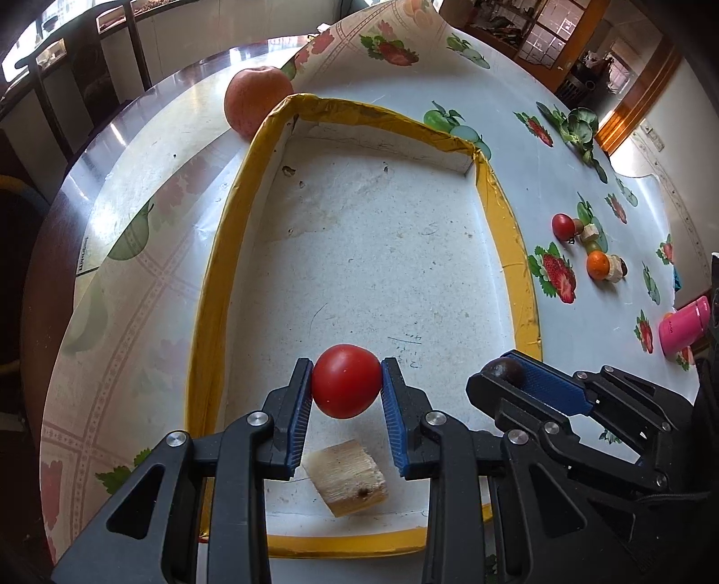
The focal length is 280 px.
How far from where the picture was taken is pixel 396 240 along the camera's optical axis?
7.81 inches

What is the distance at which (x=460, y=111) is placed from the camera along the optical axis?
0.281 metres

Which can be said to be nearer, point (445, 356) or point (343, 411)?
point (343, 411)

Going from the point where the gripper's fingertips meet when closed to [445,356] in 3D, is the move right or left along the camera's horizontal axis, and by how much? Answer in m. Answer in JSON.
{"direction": "right", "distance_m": 0.065}

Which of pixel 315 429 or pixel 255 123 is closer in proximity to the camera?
pixel 315 429

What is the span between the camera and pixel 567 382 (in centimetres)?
9.6

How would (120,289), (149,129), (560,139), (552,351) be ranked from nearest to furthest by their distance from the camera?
(120,289) → (552,351) → (149,129) → (560,139)

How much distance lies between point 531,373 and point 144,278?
23.3 centimetres

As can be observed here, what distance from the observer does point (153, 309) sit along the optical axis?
0.146 metres

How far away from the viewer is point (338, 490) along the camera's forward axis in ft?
0.313

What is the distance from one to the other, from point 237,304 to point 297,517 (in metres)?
0.128

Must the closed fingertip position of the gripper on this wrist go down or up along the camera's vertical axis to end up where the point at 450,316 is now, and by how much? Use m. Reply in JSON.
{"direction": "up", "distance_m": 0.020}

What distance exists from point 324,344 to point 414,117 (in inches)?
10.88

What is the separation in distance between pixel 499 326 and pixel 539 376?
0.079 m

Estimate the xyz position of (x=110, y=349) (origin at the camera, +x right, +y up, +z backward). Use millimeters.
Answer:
(-137, -32, -115)

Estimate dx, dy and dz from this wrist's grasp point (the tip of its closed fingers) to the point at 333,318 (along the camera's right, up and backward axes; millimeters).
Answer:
(-7, 21, -36)

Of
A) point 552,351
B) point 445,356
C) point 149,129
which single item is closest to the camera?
point 445,356

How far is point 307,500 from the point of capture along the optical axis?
12.0 cm

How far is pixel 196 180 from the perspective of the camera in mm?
190

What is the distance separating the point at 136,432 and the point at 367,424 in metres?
0.140

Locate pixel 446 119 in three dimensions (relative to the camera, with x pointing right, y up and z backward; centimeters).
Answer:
(12.4, 21.5, -27.5)

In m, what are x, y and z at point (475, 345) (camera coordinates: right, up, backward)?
(0.090, -0.035, -0.176)

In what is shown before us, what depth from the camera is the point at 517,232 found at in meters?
0.175

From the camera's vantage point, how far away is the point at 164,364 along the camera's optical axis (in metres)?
0.139

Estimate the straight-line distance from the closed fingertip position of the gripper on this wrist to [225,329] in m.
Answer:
0.064

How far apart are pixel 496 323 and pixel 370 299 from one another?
0.324ft

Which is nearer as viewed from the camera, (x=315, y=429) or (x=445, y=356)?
(x=315, y=429)
